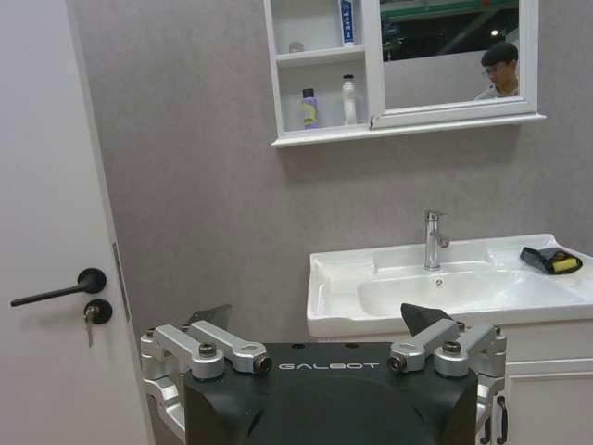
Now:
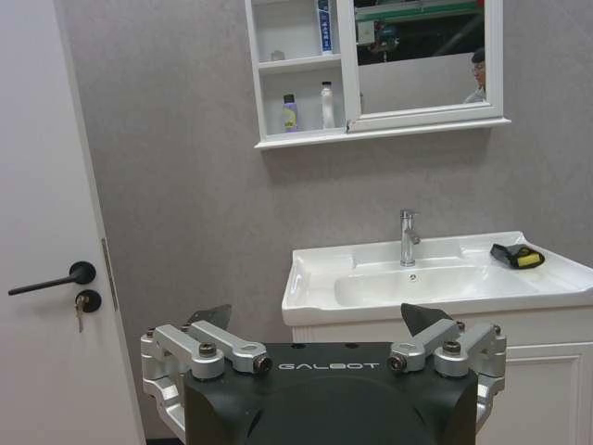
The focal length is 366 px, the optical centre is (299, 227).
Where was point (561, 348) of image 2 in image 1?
out of view
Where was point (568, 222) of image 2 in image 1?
out of view
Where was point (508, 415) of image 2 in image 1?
out of view
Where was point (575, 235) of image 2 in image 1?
out of view
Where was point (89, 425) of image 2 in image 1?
out of view
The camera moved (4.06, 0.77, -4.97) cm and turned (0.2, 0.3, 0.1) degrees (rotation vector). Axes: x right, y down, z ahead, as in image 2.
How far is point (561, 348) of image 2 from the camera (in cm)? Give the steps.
In image 1: out of view, so can't triangulate
Depth ≈ 18.2 cm
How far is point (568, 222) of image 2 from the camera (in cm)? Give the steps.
In image 1: out of view, so can't triangulate
Depth ≈ 22.6 cm
